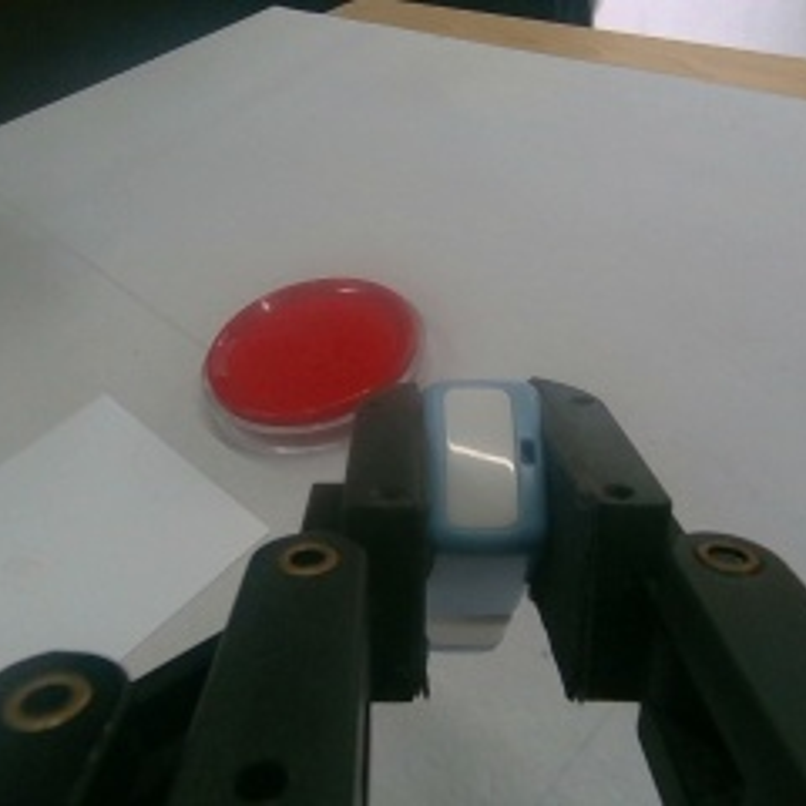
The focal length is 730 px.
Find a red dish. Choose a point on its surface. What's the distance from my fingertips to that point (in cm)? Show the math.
Where the fingertips would meet: pixel (466, 445), depth ≈ 11.2 cm
Red dish: pixel (314, 357), depth ≈ 25.6 cm
Ahead = object depth - fingertip depth = 25.6 - 11.2 = 14.4 cm
Right of the fingertips ≈ -4.2 cm
Down from the fingertips ≈ -2.2 cm
Straight-line distance = √(ahead² + right² + down²) = √(14.4² + (-4.2)² + (-2.2)²) = 15.2 cm
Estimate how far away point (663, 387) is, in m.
0.24
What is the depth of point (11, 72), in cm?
108.6
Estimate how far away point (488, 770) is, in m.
0.16
